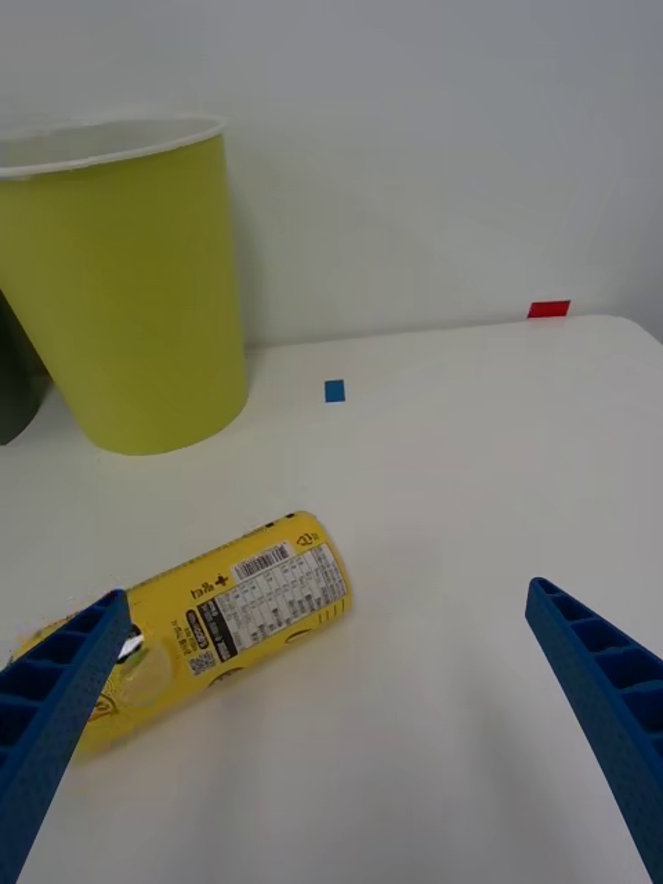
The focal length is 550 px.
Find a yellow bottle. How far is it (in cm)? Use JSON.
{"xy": [192, 627], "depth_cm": 25.7}
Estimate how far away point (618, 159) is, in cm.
51.5
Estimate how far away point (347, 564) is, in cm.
35.1
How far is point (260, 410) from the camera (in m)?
0.501
